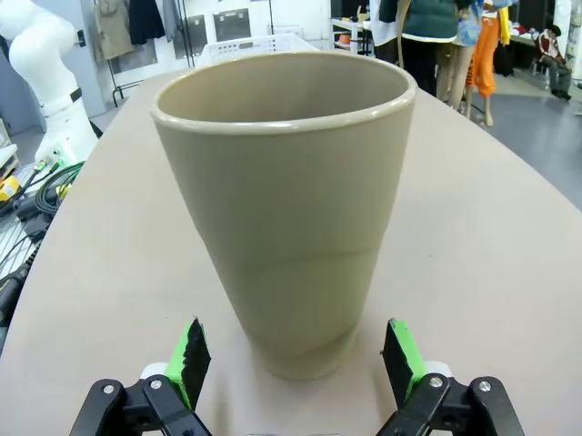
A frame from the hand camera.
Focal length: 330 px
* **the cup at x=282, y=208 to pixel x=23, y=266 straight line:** 54.9cm.
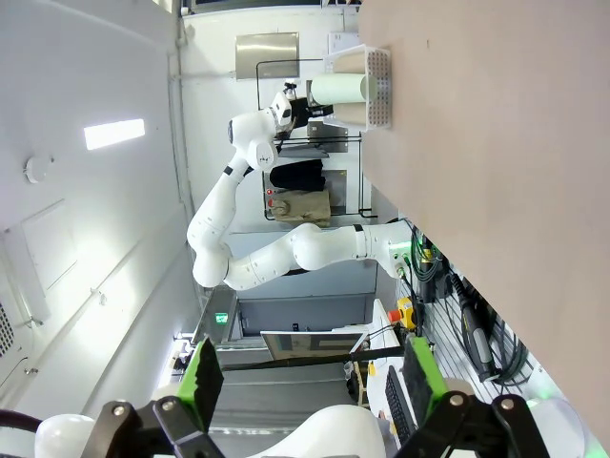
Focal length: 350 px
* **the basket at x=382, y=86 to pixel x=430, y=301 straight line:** 59.6cm.
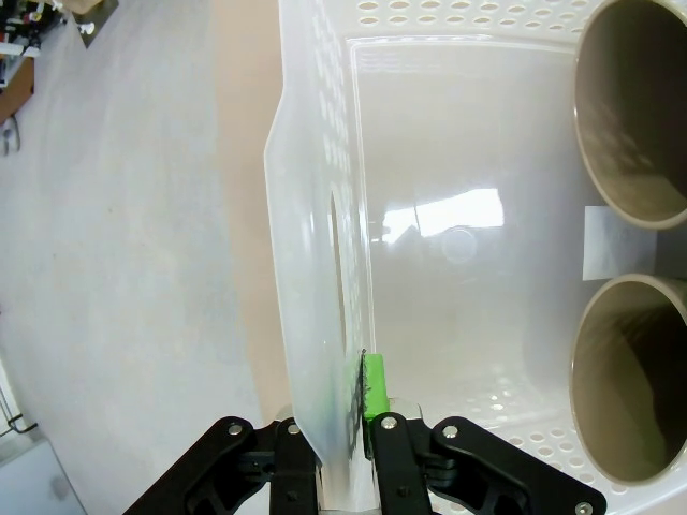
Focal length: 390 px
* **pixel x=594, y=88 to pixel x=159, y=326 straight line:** 161.2cm.
